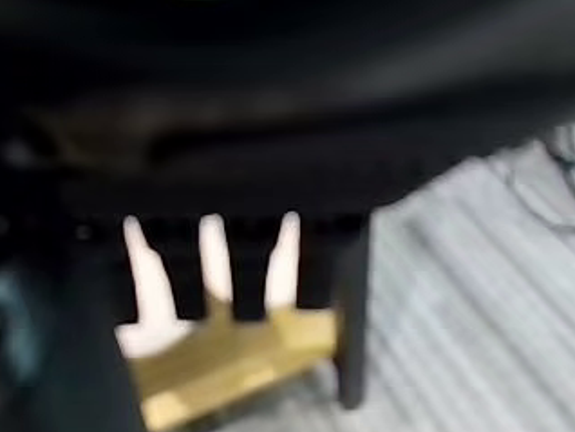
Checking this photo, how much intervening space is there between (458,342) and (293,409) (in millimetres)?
197

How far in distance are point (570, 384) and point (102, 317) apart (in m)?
0.609

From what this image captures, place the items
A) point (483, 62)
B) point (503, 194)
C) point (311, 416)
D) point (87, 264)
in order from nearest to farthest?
point (483, 62), point (87, 264), point (311, 416), point (503, 194)

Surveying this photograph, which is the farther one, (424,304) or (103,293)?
(424,304)

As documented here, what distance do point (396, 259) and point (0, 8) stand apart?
0.666 meters

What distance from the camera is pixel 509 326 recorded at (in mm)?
615

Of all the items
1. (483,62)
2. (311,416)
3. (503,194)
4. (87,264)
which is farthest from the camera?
(503,194)

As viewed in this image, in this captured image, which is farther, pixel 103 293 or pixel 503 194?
pixel 503 194

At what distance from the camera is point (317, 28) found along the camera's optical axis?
1.95 inches

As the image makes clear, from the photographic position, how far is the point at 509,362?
58.7 cm

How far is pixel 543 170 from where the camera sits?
757 millimetres

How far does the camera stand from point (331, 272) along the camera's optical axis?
12.5 centimetres

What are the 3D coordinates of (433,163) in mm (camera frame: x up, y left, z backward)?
(5, -16, -62)

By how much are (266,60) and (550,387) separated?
61.4 cm

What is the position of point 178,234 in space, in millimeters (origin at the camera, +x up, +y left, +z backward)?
(-3, 20, -98)

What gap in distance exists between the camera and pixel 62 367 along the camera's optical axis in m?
0.064

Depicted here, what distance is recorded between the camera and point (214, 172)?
0.062 metres

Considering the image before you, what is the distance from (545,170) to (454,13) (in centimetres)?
77.6

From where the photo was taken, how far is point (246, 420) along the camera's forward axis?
572 millimetres

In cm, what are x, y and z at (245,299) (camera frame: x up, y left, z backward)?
(-2.0, 1.0, -13.2)

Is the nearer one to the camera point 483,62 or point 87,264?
point 483,62

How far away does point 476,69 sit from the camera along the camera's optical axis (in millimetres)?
52

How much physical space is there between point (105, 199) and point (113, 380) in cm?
2.6
